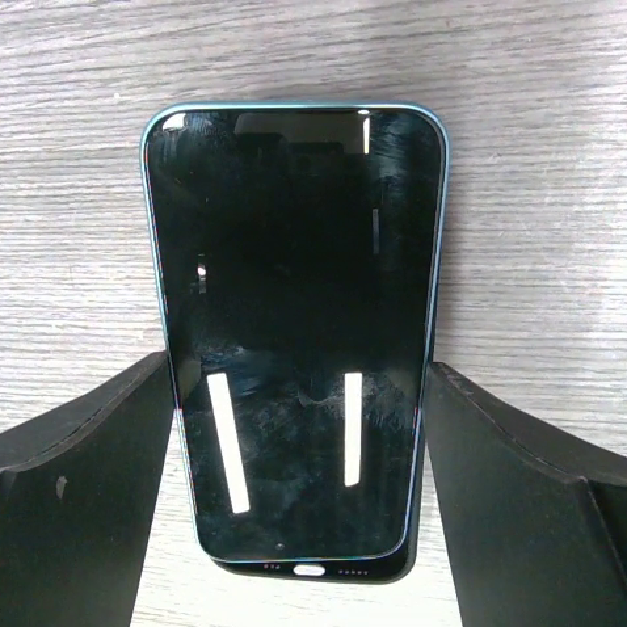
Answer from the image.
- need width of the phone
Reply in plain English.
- I'd put it at 74 mm.
